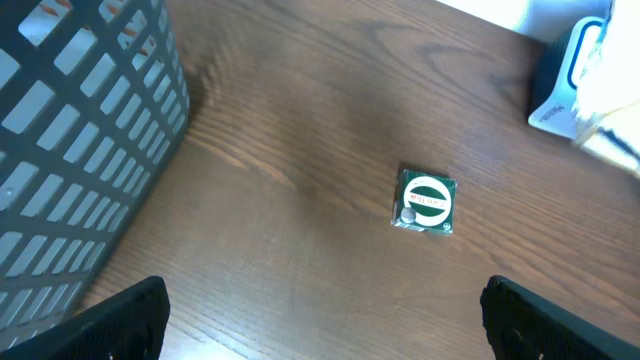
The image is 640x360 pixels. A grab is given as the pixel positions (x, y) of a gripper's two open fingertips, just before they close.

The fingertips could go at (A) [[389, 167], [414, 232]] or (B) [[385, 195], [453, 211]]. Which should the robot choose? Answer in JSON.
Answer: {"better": "B", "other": "slips"}

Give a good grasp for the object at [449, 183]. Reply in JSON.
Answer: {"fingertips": [[414, 239], [423, 171]]}

